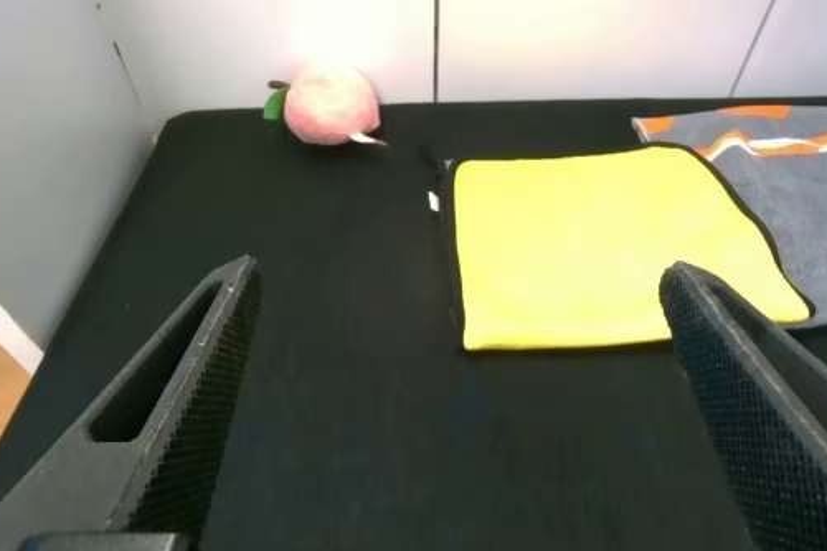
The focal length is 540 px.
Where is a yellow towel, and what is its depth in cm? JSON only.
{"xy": [575, 223], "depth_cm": 53.4}
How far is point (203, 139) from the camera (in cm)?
68.2
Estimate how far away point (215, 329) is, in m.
0.099
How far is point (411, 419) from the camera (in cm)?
39.5
